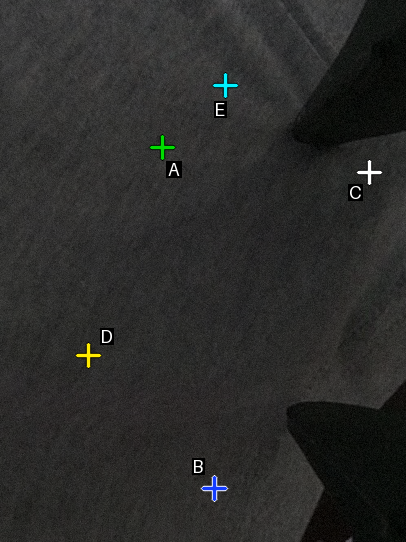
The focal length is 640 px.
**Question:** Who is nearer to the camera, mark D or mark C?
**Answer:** Mark D.

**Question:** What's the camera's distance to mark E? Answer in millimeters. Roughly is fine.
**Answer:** 133 millimeters.

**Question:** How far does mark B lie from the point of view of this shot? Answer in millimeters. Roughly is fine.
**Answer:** 152 millimeters.

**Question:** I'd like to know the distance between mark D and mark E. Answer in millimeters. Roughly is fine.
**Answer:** 62 millimeters.

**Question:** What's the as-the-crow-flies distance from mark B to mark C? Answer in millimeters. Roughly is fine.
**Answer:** 86 millimeters.

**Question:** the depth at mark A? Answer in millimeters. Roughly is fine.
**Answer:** 129 millimeters.

